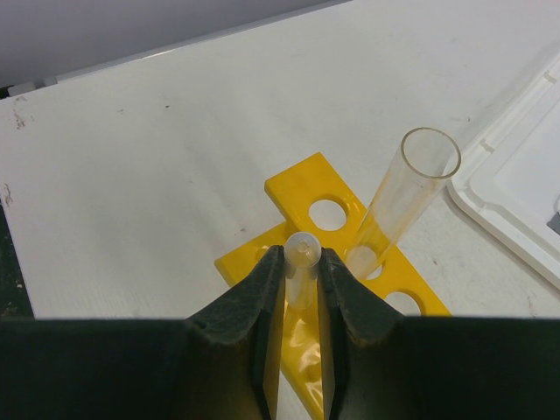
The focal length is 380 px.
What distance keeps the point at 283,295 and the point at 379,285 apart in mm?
79

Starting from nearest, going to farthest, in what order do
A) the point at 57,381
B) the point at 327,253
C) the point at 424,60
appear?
the point at 57,381 < the point at 327,253 < the point at 424,60

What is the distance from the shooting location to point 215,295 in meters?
0.273

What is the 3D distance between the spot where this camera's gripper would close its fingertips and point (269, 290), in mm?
52

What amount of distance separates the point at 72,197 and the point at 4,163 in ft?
0.207

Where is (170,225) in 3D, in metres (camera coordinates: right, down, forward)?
(-0.082, 0.012, 0.295)

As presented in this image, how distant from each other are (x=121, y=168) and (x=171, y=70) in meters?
0.113

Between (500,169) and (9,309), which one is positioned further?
(500,169)

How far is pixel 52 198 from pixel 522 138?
41.2 cm

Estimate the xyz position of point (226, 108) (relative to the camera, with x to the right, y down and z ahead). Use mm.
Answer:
(-48, -92, 347)

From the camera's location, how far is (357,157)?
0.331 m

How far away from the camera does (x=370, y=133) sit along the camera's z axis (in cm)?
34.4

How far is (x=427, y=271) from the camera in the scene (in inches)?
11.30

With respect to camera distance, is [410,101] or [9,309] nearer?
[9,309]

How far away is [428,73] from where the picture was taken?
382mm

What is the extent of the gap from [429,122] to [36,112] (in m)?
0.349

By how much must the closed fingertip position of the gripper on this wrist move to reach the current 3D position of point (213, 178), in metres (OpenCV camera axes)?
(-0.061, -0.044, 0.165)

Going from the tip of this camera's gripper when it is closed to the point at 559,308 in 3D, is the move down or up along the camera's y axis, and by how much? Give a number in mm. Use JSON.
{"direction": "down", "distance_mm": 59}

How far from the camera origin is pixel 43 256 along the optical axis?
28.0 centimetres

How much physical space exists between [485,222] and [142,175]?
28.1cm

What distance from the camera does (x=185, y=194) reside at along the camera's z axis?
12.06 inches

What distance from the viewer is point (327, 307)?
8.8 centimetres

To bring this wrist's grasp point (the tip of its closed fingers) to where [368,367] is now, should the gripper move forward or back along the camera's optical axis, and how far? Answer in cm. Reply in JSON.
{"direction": "back", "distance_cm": 10.2}

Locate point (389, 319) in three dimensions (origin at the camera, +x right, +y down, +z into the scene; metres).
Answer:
(0.023, 0.023, 0.078)

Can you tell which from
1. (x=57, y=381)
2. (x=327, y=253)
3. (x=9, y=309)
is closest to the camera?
(x=57, y=381)

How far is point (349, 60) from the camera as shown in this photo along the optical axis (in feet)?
1.259

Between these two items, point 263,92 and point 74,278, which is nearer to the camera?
point 74,278
